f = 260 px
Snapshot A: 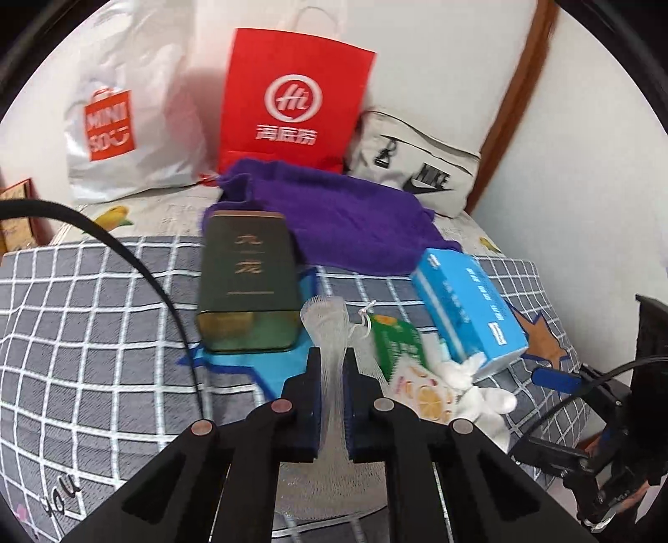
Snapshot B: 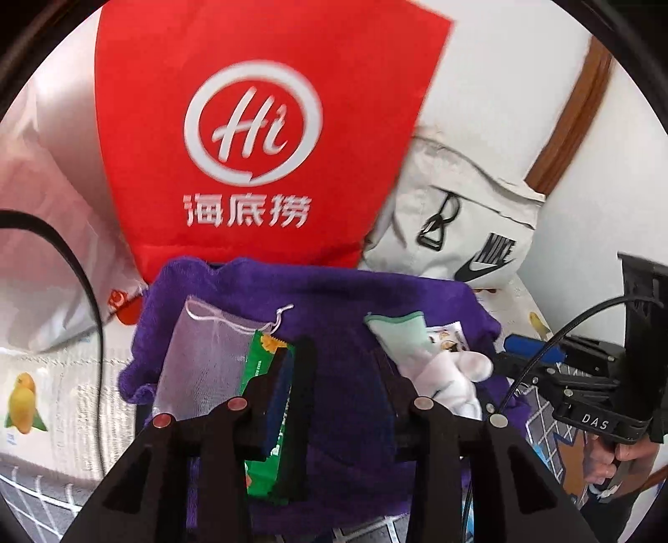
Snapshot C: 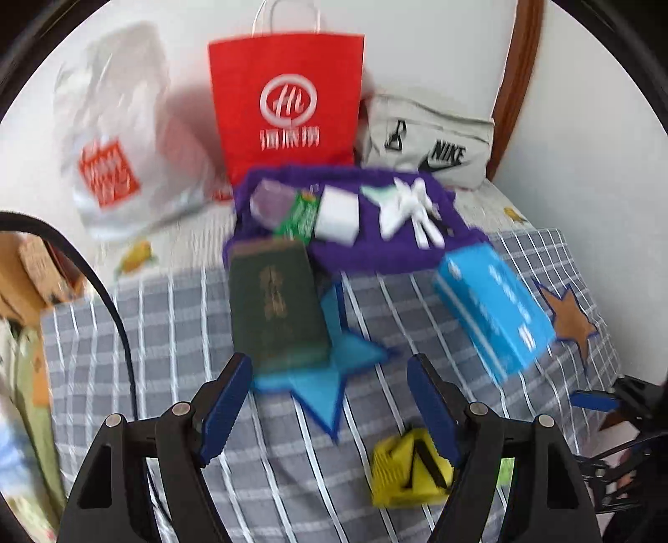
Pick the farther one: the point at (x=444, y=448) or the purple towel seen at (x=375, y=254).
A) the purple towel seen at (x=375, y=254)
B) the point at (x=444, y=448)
A)
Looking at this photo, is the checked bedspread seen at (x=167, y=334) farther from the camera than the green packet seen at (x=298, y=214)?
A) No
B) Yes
A)
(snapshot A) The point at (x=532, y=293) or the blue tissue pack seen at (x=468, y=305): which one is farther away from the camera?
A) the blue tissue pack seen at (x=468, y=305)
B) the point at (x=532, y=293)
B)
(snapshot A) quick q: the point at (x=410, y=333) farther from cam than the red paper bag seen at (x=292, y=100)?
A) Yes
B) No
B)
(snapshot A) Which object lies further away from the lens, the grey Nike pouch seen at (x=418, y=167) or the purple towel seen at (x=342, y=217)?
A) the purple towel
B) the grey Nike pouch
B)
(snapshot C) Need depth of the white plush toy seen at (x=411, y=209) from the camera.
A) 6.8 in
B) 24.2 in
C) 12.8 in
C)
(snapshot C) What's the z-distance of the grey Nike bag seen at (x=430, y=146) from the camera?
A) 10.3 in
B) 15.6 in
B)
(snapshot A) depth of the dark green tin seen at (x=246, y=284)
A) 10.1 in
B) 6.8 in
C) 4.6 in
B)
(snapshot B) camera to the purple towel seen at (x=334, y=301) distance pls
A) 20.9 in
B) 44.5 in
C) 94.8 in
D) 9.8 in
D)
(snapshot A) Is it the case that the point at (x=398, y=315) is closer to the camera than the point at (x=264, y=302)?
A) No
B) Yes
A)
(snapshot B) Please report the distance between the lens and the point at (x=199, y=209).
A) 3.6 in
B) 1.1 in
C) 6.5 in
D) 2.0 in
C)
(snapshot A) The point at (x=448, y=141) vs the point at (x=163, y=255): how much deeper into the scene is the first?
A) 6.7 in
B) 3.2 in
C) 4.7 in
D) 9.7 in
D)
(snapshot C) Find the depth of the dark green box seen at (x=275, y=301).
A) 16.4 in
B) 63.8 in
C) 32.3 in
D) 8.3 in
D)
